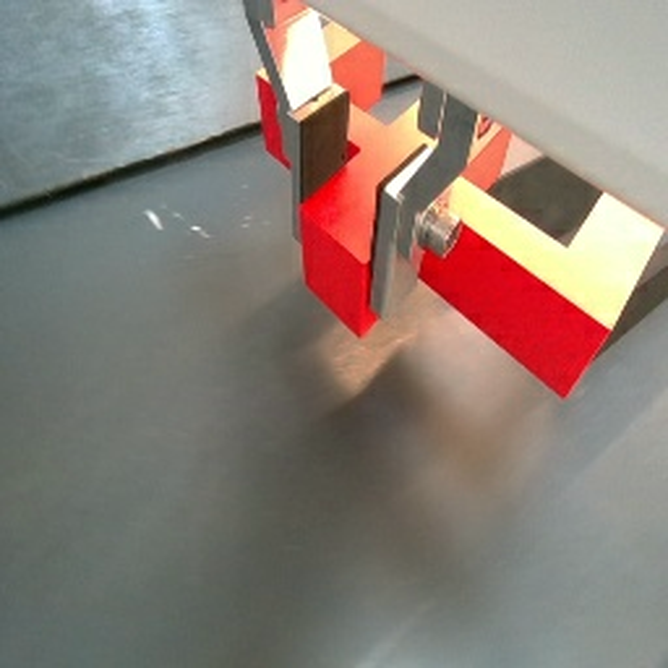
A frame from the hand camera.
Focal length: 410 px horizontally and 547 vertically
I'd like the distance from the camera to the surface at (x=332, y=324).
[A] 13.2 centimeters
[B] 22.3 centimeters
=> [B] 22.3 centimeters
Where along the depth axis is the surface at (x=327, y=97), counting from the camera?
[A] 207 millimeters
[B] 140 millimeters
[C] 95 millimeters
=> [B] 140 millimeters
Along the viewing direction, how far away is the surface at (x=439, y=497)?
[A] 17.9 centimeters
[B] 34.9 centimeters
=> [A] 17.9 centimeters
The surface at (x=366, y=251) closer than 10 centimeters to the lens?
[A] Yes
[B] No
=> [B] No
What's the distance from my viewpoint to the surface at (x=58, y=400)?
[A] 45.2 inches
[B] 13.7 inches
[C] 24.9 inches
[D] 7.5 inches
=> [D] 7.5 inches
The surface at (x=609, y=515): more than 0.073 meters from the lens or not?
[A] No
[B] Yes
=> [B] Yes
